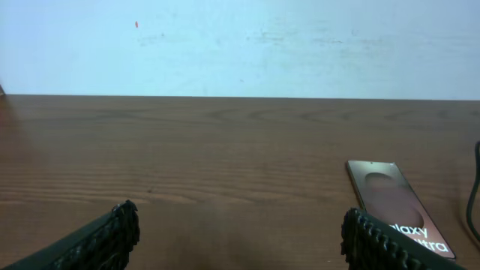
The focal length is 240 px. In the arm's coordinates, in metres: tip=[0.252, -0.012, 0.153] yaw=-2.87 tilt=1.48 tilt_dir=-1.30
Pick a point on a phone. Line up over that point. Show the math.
Phone: pixel (388, 199)
Where the gripper would land: below the image
Gap right in the image ≈ 0.207 m
Gap up in the image ≈ 0.176 m
Image right, in the arm's axes = (cos(yaw), sin(yaw)) = (cos(-2.87), sin(-2.87)) = (-0.963, -0.268)
Image up, in the arm's axes = (-sin(yaw), cos(yaw)) = (0.268, -0.963)
Move = gap right · image right + gap up · image up = 0.207 · (-0.963, -0.268) + 0.176 · (0.268, -0.963) = (-0.152, -0.225) m
New position = tip + move = (0.252, -0.012) + (-0.152, -0.225) = (0.100, -0.237) m
Distance to move = √((-0.152)² + (-0.225)²) = 0.272 m
Lined up already (within 0.02 m)? 0.272 ≥ 0.02, so no
